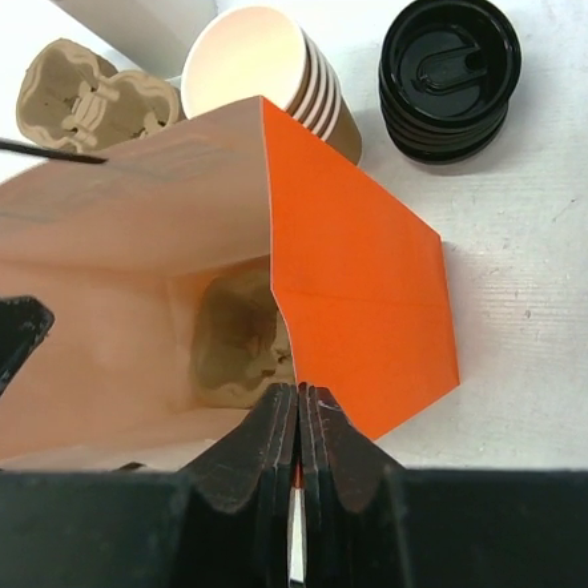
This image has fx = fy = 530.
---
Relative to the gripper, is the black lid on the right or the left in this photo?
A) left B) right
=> B
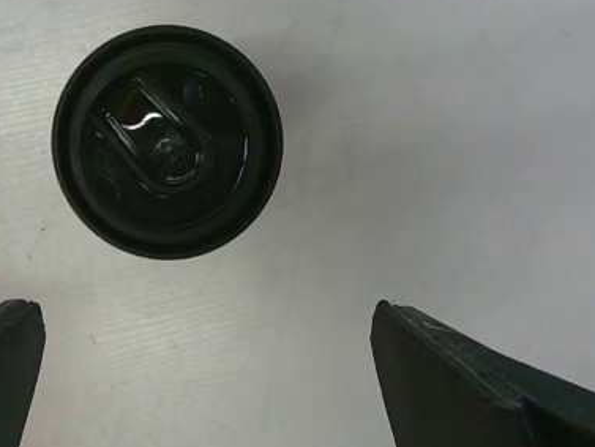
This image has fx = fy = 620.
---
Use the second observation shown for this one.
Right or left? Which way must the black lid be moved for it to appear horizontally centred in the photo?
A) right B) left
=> A
